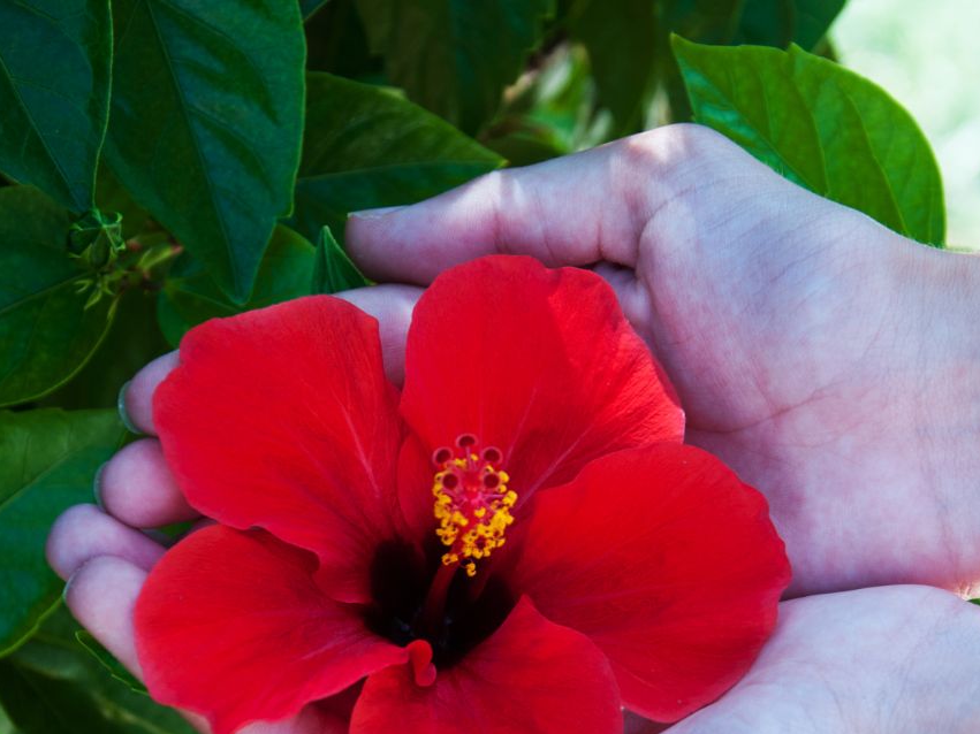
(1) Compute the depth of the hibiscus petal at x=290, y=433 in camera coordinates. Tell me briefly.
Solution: Somewhere near 45.6 centimetres.
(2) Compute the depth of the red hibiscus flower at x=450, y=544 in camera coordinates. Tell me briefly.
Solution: Somewhere near 47.0 centimetres.
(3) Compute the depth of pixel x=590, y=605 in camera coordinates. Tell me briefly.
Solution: Somewhere near 46.9 centimetres.
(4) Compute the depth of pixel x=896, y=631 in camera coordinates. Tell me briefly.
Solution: Somewhere near 46.7 centimetres.
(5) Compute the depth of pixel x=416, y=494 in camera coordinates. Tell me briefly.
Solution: Somewhere near 47.6 centimetres.
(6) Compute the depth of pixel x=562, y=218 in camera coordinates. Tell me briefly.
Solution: Somewhere near 49.2 centimetres.
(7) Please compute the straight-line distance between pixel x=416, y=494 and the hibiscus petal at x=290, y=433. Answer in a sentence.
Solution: I get 3.4 centimetres.
